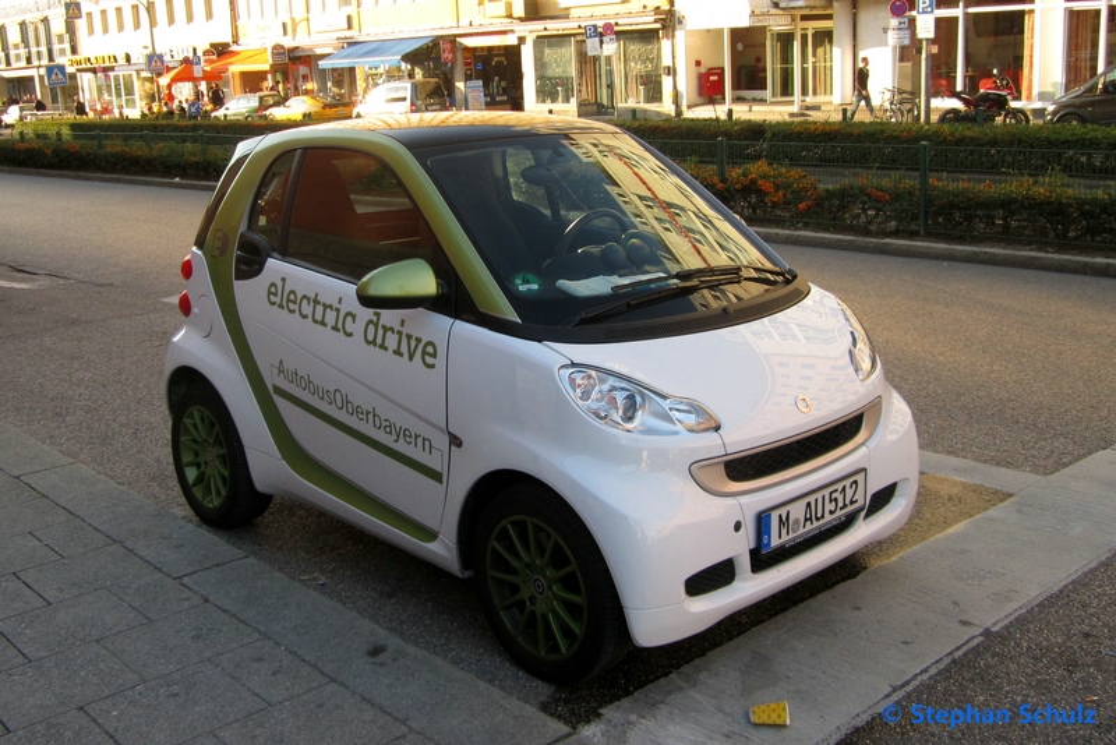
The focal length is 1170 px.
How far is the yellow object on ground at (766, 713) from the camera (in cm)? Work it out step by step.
Endpoints: (748, 718), (789, 713)
Actual span ~ 11.8 cm
Apparent span = sqrt((789 - 748)**2 + (718 - 713)**2) = 41 px
Depth = focal length * actual span / apparent span = 1170 * 11.8 / 41 = 336.7 cm
